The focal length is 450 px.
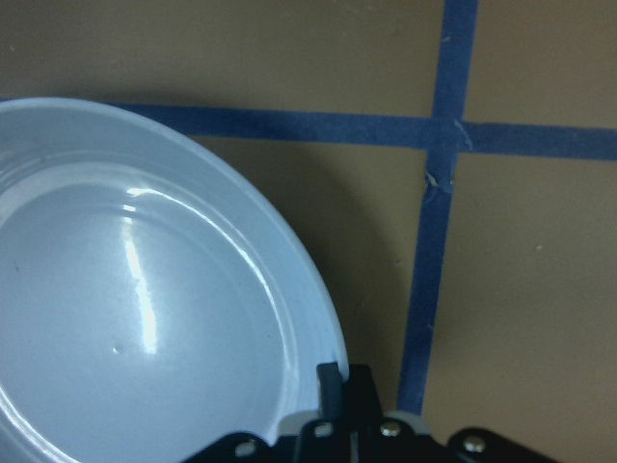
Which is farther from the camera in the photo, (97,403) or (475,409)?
(97,403)

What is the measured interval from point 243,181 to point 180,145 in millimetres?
24

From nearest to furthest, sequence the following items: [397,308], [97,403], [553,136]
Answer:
1. [553,136]
2. [397,308]
3. [97,403]

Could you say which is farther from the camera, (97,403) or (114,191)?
(97,403)

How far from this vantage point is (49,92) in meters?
0.164

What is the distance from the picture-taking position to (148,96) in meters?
0.159

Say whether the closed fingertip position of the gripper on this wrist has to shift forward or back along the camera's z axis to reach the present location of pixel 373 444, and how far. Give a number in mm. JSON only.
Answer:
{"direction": "back", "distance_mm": 52}

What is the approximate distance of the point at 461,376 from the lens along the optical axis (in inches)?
6.62

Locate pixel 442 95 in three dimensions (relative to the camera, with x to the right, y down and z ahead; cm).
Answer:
(4.2, -4.4, 14.3)

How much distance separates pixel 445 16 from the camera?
0.136 meters

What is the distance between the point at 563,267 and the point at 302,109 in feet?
0.339

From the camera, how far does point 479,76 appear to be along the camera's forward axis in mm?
139

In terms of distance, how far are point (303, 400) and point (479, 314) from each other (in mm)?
74

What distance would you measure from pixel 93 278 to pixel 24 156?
52mm

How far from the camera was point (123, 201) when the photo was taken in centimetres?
16.9

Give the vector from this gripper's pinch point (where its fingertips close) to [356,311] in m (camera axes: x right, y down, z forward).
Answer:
(0.005, -0.029, 0.007)

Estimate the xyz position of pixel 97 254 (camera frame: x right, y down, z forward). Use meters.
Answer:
(-0.084, 0.008, 0.177)

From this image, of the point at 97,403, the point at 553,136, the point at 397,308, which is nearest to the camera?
the point at 553,136

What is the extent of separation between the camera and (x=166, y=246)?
0.172 metres

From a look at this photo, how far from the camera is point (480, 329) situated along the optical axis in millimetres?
162

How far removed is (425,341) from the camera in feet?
0.547

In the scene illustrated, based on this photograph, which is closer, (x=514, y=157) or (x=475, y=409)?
(x=514, y=157)

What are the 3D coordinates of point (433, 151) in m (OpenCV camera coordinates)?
(0.041, -0.027, 0.148)

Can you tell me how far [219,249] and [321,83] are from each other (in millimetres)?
71

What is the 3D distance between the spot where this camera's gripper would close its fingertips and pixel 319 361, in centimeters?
1.4

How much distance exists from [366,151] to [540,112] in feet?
0.180

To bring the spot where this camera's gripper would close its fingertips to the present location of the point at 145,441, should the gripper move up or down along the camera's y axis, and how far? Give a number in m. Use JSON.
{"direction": "down", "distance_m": 0.034}
